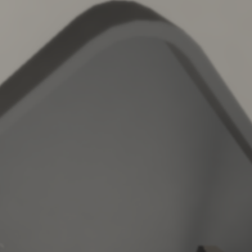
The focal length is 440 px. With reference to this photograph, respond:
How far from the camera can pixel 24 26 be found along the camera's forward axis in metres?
0.087

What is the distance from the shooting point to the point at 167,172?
0.336 ft

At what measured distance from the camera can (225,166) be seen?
0.105 meters

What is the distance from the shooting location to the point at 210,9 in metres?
0.093

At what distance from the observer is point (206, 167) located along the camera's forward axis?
104mm

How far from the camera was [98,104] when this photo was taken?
9.3 centimetres

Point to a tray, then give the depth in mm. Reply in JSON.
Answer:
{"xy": [81, 247], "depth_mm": 107}
